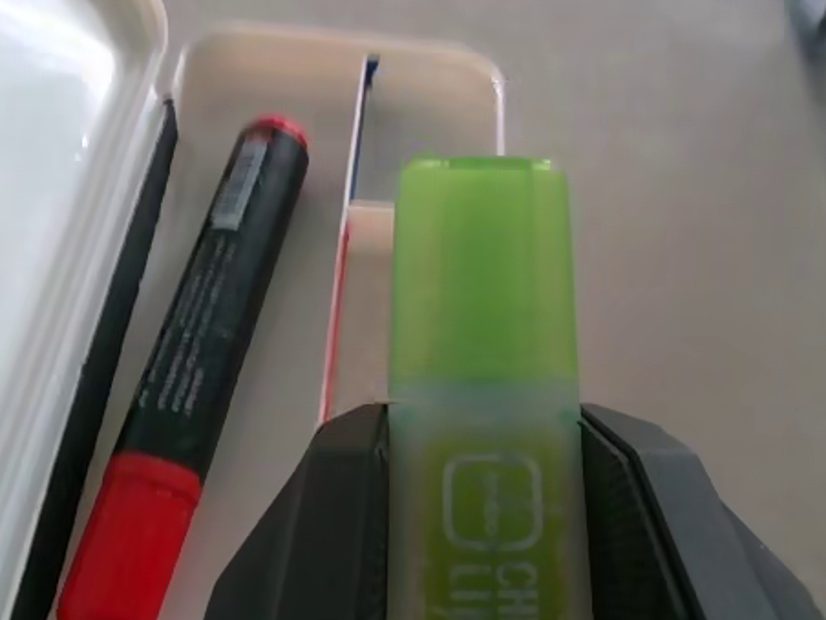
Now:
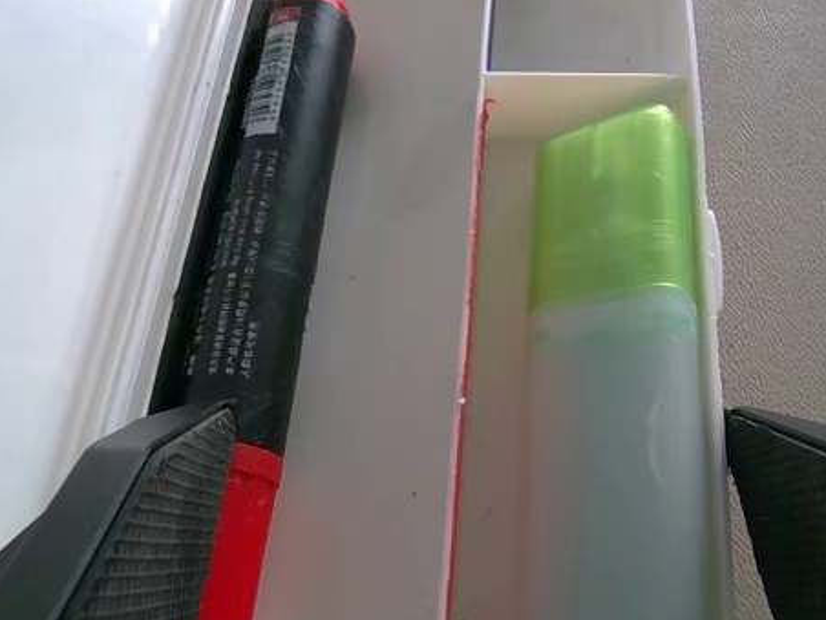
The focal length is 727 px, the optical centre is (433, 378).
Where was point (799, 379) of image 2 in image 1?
hidden
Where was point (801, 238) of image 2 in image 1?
[580, 354]
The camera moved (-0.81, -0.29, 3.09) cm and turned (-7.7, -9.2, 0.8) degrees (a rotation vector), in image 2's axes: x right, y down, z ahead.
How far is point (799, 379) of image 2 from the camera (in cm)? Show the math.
Match in image 1: hidden, so can't triangulate
Estimated depth ≈ 13.6 cm
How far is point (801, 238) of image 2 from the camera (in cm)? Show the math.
Match in image 1: (580, 354)
Lens distortion: small
Without the rotation = (580, 354) rotated by (7.7, 9.2, -0.8) degrees = (709, 248)
Disparity in x = 709 - 801 = -92 px
Pixels from centre = 709 - 433 = 276 px
Depth = (focal length × move right - pixels from centre × move ahead) / disparity = (727 × (-0.81) - 276 × 3.09) / (-92) = (-588.87 - 852.84) / (-92) = -1441.71 / (-92) = 15.7 cm
